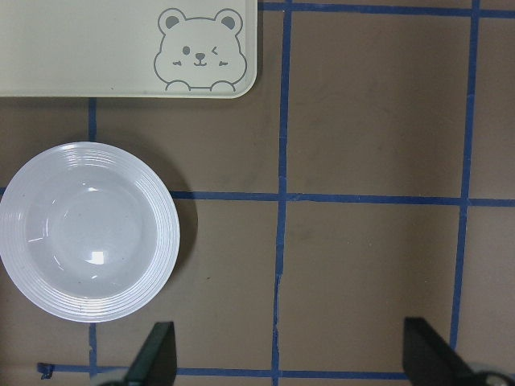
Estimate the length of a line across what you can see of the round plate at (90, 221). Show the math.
True size ≈ 22.5 cm
Edge pixels: (89, 142), (89, 322)
Size in the image = 322 - 142 = 180 px
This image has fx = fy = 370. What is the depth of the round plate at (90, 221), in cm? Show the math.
Distance = focal length × true size / size in the image = 370 × 22.5 / 180 = 46.2 cm
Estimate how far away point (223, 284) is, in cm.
49.9
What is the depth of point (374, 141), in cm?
48.5
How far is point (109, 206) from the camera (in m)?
0.48
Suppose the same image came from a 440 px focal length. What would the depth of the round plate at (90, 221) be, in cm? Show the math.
Distance = focal length × true size / size in the image = 440 × 22.5 / 180 = 55.0 cm
